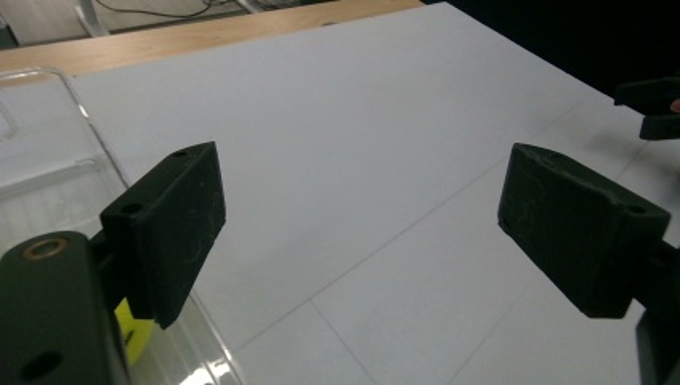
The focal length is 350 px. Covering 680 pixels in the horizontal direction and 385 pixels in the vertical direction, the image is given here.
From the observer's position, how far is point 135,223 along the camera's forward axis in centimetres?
6.4

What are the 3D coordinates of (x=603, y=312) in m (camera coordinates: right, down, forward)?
(0.056, 0.026, 0.074)

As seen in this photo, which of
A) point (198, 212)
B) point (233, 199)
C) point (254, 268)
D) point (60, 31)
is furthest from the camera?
point (60, 31)

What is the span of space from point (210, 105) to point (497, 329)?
30.6 centimetres

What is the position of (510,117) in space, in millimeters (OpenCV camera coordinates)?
(209, -92, 424)

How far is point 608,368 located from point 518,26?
0.673m

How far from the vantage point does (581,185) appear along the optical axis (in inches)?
2.93

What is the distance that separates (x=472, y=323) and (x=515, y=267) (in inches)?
2.76

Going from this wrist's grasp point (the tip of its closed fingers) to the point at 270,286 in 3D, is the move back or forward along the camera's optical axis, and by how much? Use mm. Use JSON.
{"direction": "forward", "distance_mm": 116}

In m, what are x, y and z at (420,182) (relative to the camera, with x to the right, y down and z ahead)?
(0.074, -0.010, 0.317)

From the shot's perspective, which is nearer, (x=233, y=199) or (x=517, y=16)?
(x=233, y=199)

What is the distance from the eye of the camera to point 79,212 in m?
0.231

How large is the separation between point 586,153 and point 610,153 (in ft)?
0.128

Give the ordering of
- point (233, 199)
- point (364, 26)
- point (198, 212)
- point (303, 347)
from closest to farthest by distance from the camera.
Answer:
point (198, 212) < point (303, 347) < point (233, 199) < point (364, 26)

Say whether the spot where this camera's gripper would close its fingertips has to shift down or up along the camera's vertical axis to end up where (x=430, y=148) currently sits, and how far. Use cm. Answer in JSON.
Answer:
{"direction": "up", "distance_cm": 4.0}

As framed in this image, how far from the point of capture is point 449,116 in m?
0.398

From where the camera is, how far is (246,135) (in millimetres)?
311

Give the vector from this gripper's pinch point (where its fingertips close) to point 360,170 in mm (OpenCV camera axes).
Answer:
(13, -15, 202)

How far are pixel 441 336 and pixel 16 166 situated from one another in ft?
1.037

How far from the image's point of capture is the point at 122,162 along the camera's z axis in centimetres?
26.5

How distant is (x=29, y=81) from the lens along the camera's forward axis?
0.340 m

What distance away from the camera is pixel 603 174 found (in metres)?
0.386

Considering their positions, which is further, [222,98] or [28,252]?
[222,98]

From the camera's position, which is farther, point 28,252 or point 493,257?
point 493,257

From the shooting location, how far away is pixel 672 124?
0.320m

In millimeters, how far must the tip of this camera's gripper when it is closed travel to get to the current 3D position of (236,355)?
143

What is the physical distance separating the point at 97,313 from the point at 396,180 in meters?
0.277
